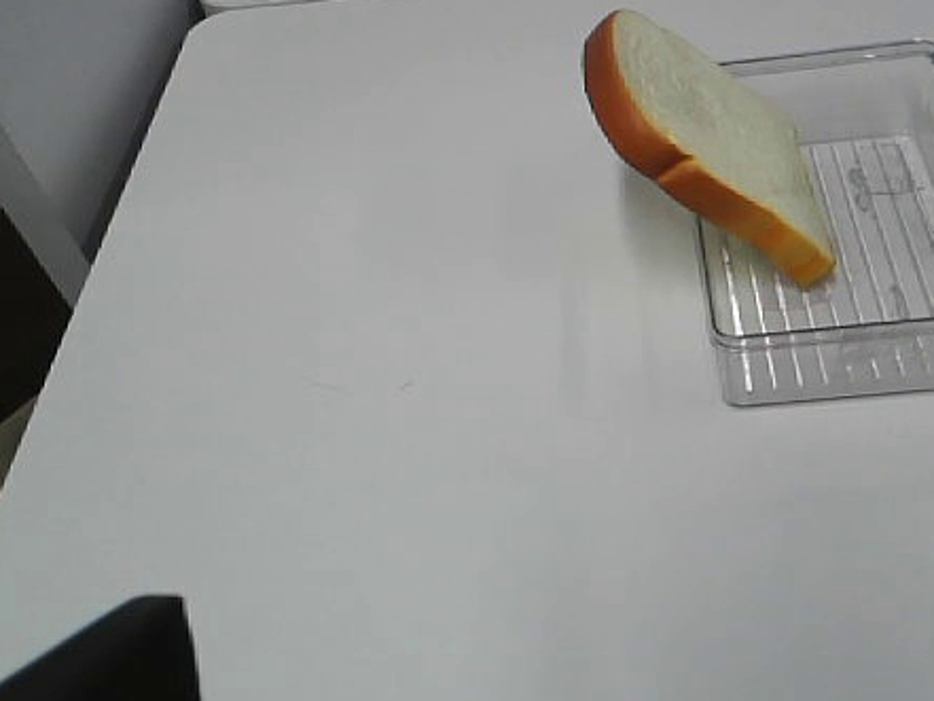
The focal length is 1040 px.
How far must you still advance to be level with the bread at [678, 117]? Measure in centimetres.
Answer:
Still 35.2 cm.
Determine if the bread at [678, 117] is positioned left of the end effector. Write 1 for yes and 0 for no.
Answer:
0
